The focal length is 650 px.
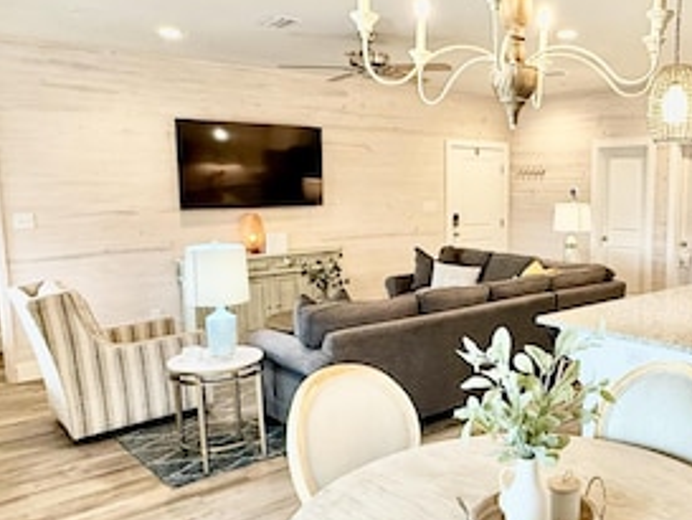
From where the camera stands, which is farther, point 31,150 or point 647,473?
point 31,150

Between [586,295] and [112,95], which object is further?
[112,95]

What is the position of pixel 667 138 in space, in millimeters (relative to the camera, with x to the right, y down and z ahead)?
(1479, -566, 2708)

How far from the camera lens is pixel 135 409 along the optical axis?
4.46 metres

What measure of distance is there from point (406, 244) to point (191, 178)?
238 centimetres

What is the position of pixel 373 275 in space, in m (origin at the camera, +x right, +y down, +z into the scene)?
(0.40, 0.18, 7.39)

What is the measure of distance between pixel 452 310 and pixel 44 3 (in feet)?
10.1

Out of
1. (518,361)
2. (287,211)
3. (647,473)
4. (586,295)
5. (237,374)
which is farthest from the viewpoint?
(287,211)

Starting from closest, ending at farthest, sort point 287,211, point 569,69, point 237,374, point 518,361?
1. point 518,361
2. point 237,374
3. point 569,69
4. point 287,211

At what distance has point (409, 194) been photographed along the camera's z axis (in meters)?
7.51

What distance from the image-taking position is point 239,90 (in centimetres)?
658

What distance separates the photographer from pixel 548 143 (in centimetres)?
768

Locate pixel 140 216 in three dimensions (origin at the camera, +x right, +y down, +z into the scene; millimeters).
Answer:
(-1626, -360, 6297)

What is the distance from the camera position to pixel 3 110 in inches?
227

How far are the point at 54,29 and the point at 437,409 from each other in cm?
384

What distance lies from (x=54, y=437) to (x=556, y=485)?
3898mm

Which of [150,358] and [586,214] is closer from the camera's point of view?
[150,358]

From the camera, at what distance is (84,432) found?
437cm

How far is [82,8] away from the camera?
184 inches

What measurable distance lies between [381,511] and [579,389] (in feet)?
1.94

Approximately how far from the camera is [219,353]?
4062 millimetres

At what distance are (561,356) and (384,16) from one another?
3.37 m

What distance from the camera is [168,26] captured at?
200 inches
